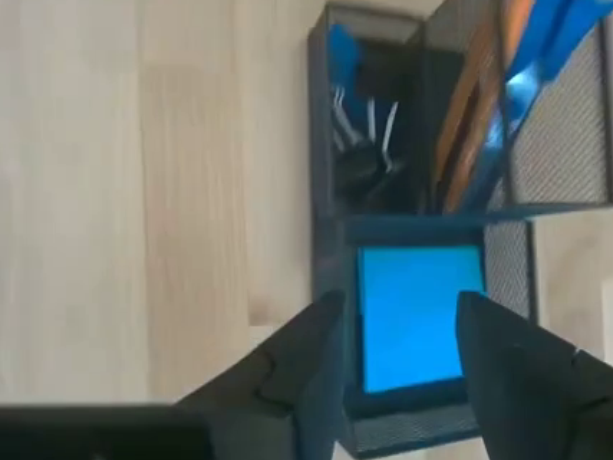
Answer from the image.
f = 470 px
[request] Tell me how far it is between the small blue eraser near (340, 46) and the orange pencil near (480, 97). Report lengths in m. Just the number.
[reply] 0.079
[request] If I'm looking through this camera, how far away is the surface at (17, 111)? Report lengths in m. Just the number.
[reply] 0.222
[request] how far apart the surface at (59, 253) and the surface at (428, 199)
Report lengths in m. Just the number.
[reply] 0.177
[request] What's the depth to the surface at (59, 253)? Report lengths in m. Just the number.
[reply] 0.222
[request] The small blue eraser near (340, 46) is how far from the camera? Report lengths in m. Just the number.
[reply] 0.238
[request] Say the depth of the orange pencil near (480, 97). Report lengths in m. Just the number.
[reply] 0.198
